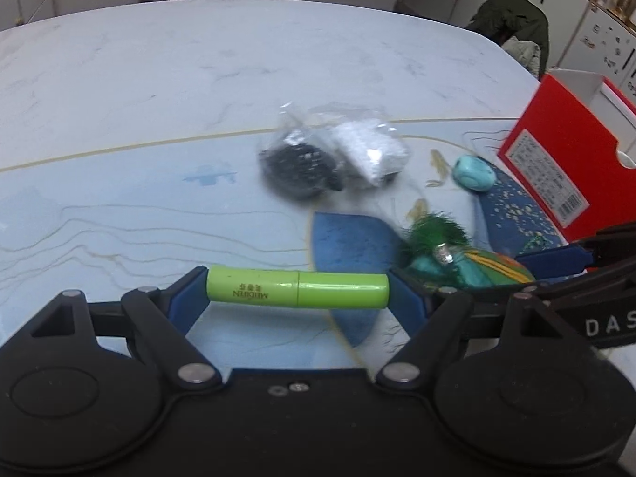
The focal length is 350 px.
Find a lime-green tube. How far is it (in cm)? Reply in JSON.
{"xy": [297, 289], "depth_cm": 14.2}
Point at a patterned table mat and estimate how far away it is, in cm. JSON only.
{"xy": [74, 228], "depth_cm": 18.9}
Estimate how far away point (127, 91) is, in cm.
28.2
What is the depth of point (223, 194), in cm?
22.9
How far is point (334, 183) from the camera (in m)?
0.219
